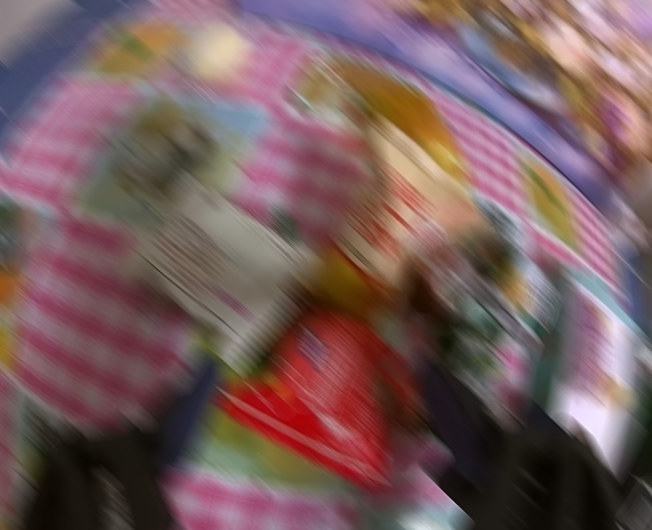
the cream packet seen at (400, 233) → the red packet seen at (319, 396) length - 7.4 centimetres
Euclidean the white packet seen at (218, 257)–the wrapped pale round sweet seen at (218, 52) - 16.8 centimetres
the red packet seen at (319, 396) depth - 10.8 centimetres
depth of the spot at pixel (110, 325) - 13.4 centimetres
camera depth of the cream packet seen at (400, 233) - 11.9 centimetres
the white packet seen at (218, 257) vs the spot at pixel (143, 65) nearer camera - the white packet seen at (218, 257)
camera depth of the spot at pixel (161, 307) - 14.5 centimetres
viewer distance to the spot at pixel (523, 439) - 5.8 centimetres
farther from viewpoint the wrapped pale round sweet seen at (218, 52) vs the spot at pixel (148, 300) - the wrapped pale round sweet seen at (218, 52)
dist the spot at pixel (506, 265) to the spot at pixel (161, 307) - 23.6 centimetres
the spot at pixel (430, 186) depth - 12.2 centimetres
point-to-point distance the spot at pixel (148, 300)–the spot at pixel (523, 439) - 18.0 centimetres
